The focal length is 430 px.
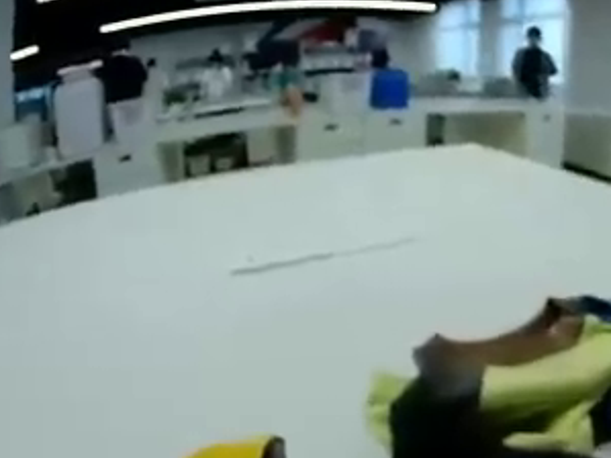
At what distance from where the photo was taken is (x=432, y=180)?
0.854 metres

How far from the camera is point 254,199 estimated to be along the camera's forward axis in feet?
2.832

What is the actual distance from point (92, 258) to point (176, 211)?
0.747 feet

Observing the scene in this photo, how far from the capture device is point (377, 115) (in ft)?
8.194

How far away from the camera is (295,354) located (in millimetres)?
356

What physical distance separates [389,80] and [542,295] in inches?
93.88

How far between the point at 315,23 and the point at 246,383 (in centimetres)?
591.8

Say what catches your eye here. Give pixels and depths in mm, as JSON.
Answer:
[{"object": "white table", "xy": [88, 371], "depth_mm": 368}]

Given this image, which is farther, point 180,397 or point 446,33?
point 446,33

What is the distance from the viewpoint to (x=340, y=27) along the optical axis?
17.762 ft

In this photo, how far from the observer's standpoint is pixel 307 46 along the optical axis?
542.5 cm

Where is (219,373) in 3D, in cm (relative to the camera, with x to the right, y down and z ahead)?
(-7.7, 11.5, 34.6)

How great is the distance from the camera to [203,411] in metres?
0.302

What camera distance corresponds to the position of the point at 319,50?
17.875ft

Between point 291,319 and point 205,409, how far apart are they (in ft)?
0.447

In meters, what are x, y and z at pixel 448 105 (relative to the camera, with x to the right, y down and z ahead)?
(0.927, -0.853, 2.745)

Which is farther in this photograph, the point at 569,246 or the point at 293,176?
the point at 293,176

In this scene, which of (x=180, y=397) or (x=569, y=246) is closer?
(x=180, y=397)
